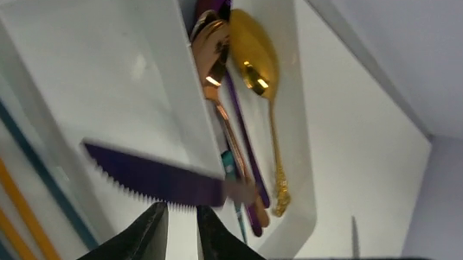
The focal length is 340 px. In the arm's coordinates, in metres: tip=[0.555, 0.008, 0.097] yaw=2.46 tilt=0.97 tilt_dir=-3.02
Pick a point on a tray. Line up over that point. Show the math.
Tray: pixel (95, 46)
Spot straight below the gripper: (106, 182)
Error right in the image ≈ -0.002 m
Error up in the image ≈ 0.073 m
Image right, in the arm's axes = (cos(yaw), sin(yaw)) = (cos(2.46), sin(2.46)) = (-0.777, 0.630)
Image up, in the arm's axes = (-sin(yaw), cos(yaw)) = (-0.630, -0.777)
Move = error right * image right + error up * image up = -0.002 * (-0.777, 0.630) + 0.073 * (-0.630, -0.777) = (-0.044, -0.058) m
Goal = tip + move = (0.555, 0.008) + (-0.044, -0.058) = (0.511, -0.050) m
Length of the move = sqrt((-0.044)^2 + (-0.058)^2) = 0.073 m
Already lined up (within 0.02 m)? 0.073 >= 0.02, so no
